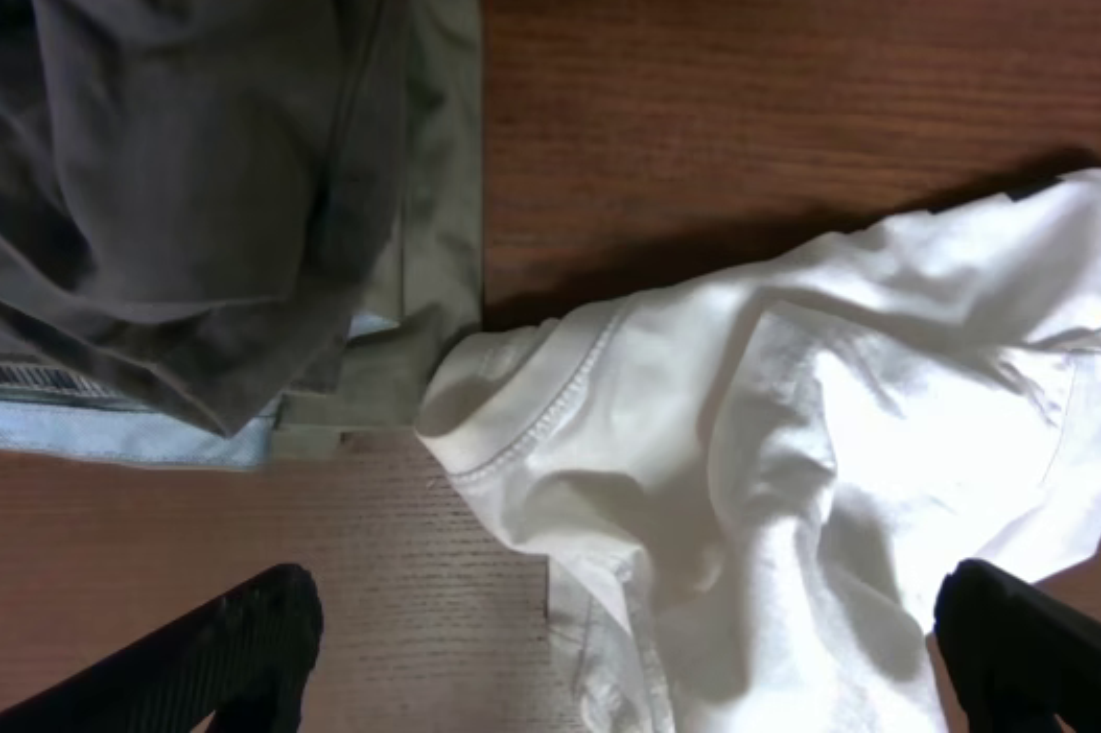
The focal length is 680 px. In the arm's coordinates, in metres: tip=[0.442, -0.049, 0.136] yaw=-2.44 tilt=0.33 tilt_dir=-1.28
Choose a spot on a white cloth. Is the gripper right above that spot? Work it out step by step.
White cloth: pixel (907, 399)
Where the gripper would land: (579, 411)
Error right in the image ≈ 0.097 m
Error up in the image ≈ 0.006 m
Image right, in the arm's axes = (cos(yaw), sin(yaw)) = (cos(-2.44), sin(-2.44)) = (-0.764, -0.645)
Image up, in the arm's axes = (-sin(yaw), cos(yaw)) = (0.645, -0.764)
Move = error right · image right + error up · image up = 0.097 · (-0.764, -0.645) + 0.006 · (0.645, -0.764) = (-0.070, -0.067) m
Goal = tip + move = (0.442, -0.049) + (-0.070, -0.067) = (0.372, -0.116) m
Distance to move = √((-0.070)² + (-0.067)²) = 0.097 m
Lined up (within 0.02 m)? 0.097 ≥ 0.02, so no
